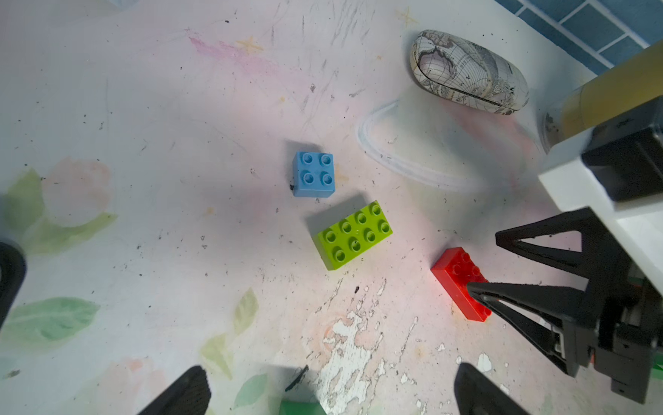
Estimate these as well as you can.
The spot at [545, 64] is at a depth of 404 mm.
Between the square brick at [314, 173] and the spot at [53, 267], the distance is 186 mm.
Looking through the camera, the spot at [53, 267] is about 163 mm away.
From where the picture was taken, the square brick at [314, 173] is about 217 mm away.
From the spot at [371, 198] to the spot at [30, 43] it is 281 mm.
